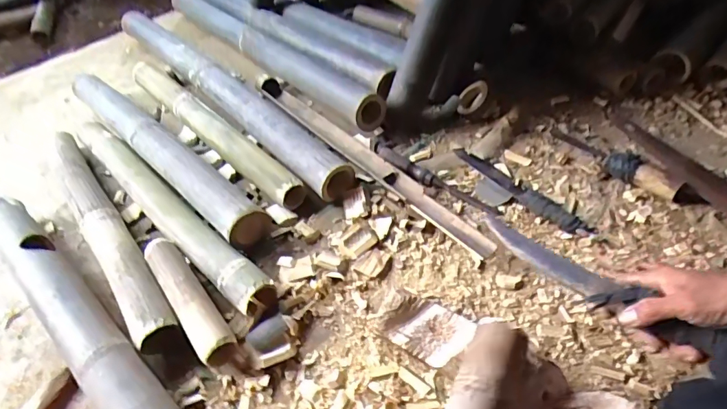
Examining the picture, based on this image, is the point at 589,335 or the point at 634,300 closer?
the point at 634,300

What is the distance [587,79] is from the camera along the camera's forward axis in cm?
85.6

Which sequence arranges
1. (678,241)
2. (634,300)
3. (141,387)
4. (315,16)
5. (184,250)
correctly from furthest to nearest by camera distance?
(315,16), (184,250), (678,241), (141,387), (634,300)

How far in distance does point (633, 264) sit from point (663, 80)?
379 mm

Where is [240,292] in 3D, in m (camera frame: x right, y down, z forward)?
(-0.172, 0.123, 0.640)

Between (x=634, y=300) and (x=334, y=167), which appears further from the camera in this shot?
(x=334, y=167)

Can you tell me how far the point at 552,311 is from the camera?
599mm

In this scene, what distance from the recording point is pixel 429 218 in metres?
0.689

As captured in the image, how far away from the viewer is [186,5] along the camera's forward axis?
4.965ft

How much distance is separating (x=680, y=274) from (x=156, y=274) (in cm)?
66.9

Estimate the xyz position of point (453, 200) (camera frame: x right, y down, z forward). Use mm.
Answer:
(144, -6, 739)

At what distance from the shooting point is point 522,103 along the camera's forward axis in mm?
827

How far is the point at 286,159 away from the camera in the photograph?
0.816m

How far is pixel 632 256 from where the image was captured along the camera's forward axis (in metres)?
0.625

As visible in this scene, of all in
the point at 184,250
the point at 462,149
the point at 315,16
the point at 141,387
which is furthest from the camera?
the point at 315,16

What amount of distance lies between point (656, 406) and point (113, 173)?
93.9 cm

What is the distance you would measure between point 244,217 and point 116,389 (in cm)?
28.2

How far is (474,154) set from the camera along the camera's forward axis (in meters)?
0.795

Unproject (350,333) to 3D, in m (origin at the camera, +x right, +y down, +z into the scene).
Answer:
(-0.018, 0.178, 0.629)

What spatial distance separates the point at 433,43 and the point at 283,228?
391mm

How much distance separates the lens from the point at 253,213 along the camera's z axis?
2.367 feet

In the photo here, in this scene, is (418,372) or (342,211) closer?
(418,372)

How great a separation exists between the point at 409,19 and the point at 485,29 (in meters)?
0.286
